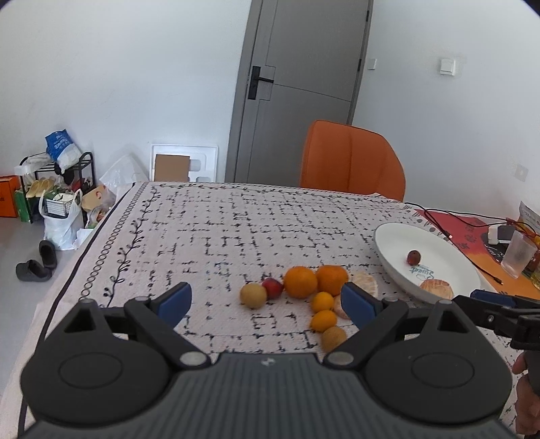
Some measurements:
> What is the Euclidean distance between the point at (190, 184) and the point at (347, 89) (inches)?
63.5
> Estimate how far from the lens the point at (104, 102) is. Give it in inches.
50.9
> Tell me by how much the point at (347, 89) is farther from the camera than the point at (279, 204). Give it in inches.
43.7
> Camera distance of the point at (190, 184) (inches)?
20.0
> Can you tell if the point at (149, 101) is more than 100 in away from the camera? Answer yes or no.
No
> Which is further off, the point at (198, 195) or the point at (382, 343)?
point at (198, 195)
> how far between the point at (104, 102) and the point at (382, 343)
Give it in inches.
74.4
